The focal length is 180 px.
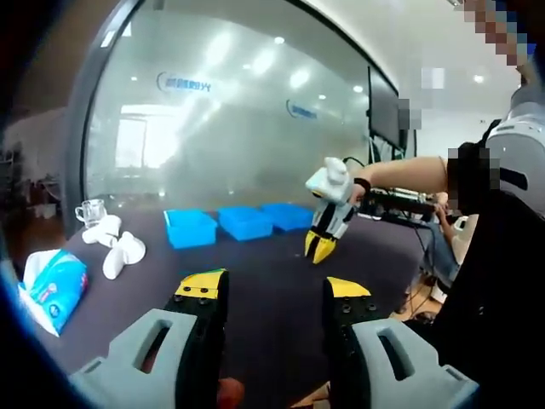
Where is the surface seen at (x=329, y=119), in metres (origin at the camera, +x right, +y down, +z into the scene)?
(0.333, -0.509, 1.034)

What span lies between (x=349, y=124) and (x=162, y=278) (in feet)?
4.402

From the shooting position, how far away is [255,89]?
740mm

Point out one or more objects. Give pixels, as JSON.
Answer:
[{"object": "clear glass cup", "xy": [90, 211]}, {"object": "blue tissue pack", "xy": [55, 290]}]

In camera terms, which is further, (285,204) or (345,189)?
(285,204)

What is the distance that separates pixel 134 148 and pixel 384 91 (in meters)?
1.228

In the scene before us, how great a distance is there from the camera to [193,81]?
58.0cm

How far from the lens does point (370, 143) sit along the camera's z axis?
82.2 cm

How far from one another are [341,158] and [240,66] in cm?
84.7

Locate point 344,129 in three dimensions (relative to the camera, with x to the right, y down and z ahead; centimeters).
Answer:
(46.3, -49.1, 112.4)

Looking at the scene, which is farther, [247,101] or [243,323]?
[247,101]

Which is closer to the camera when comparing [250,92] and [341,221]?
[341,221]

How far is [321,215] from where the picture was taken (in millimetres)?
382

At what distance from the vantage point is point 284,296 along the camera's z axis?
10.20 inches

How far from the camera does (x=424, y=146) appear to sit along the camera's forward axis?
1.889 metres

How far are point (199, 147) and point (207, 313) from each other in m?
0.709

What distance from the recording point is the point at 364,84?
4.024 ft

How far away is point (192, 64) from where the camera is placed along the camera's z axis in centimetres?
55.4
